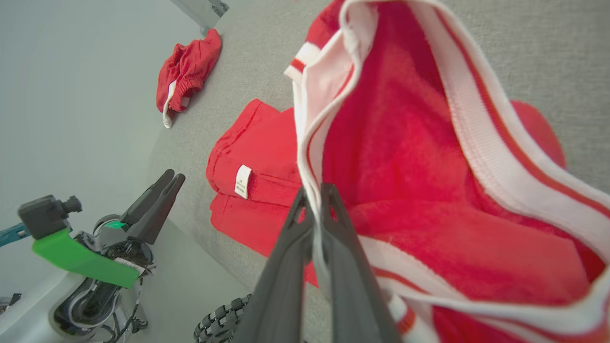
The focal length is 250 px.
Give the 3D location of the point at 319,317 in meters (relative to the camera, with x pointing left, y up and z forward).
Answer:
(-0.011, -0.109, 0.183)

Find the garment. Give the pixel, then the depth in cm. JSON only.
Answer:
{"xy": [389, 166], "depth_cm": 13.7}

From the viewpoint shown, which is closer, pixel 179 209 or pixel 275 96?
pixel 275 96

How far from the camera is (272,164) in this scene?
0.747ft

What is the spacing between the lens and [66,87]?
77.4 centimetres

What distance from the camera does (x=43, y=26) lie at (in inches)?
27.20

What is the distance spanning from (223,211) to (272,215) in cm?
8.3

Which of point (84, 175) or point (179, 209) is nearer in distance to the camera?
point (179, 209)

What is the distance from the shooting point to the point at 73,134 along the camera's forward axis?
2.696ft

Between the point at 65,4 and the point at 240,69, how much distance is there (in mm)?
808

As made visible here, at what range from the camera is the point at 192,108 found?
42.6 centimetres

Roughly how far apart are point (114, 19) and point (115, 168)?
525mm

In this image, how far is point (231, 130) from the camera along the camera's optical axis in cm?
30.5

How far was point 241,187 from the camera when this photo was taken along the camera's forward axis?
25.0cm

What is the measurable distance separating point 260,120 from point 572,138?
0.823 feet

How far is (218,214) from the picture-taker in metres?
0.289

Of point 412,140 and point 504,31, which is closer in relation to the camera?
point 412,140

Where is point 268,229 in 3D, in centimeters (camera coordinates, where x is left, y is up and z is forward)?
(3.3, -5.3, 22.7)
